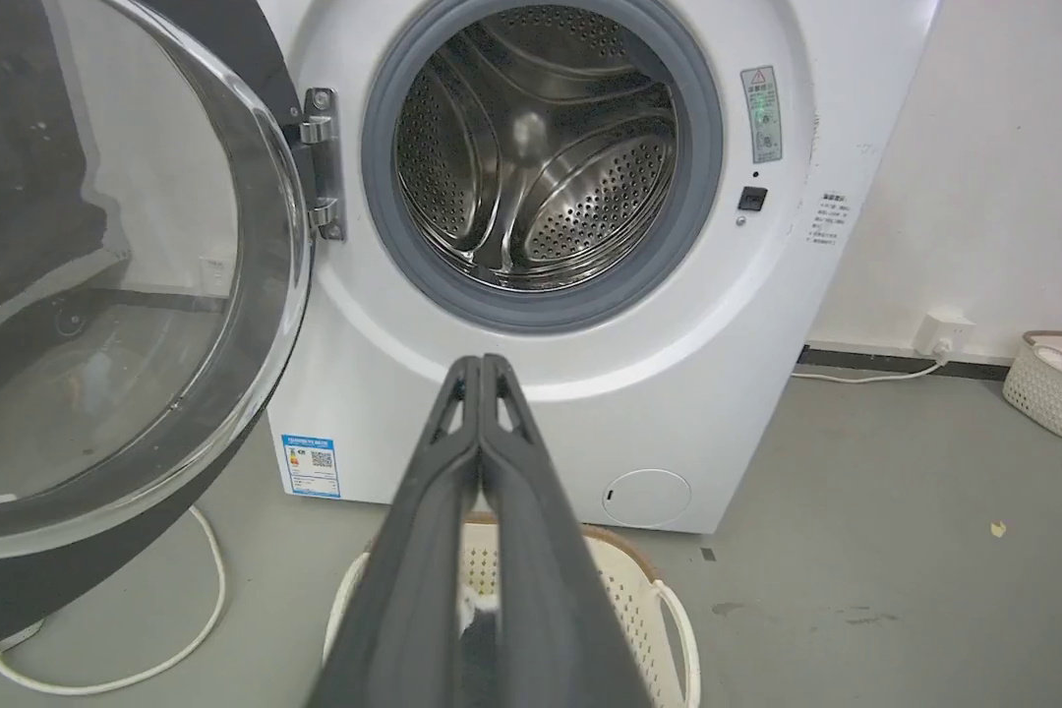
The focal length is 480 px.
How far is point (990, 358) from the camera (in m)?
1.05
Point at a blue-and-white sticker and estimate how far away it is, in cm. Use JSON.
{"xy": [311, 450], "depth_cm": 61.5}
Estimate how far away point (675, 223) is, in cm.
46.3
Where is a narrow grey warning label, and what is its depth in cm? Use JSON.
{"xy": [756, 77], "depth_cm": 39.2}
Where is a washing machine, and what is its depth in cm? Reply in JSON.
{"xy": [568, 207], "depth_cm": 76.1}
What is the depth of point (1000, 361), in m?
1.05
